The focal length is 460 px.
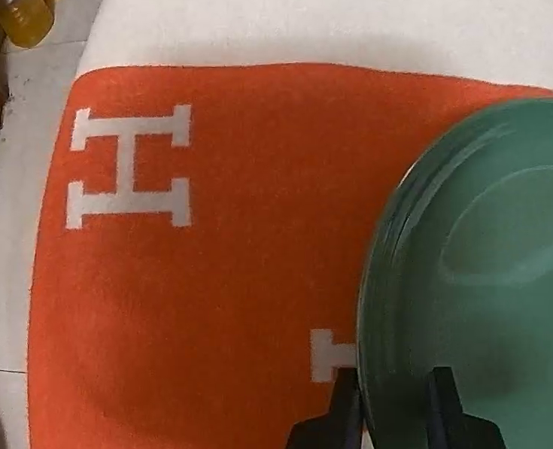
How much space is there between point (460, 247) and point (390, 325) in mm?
34

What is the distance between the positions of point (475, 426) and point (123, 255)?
0.11 meters

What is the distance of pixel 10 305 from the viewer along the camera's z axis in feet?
2.92

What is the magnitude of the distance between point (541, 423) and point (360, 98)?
0.13 metres

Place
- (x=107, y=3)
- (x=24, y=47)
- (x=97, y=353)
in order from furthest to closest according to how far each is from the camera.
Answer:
(x=24, y=47) → (x=107, y=3) → (x=97, y=353)

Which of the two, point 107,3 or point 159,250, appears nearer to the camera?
point 159,250

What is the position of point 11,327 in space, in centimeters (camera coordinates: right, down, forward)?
(-59.2, 20.0, 87.7)

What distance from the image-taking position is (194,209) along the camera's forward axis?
147 mm

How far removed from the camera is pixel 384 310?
123mm

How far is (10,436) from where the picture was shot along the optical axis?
2.657 feet

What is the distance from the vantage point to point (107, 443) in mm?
125

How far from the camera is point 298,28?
167 millimetres

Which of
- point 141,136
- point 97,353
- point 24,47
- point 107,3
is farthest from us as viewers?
point 24,47

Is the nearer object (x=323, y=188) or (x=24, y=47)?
(x=323, y=188)

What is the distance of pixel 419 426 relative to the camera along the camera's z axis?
114 millimetres

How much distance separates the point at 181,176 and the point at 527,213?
0.11m

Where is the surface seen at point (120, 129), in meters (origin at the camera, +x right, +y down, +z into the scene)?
(-0.055, -0.033, 0.154)

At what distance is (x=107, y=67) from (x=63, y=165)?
0.132ft

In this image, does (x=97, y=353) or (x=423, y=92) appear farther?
(x=423, y=92)

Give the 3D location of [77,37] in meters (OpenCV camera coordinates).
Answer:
(-0.550, -0.491, 1.079)

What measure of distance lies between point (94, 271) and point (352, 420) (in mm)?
92

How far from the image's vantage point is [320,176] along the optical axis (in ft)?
0.49

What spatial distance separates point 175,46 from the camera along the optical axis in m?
0.16
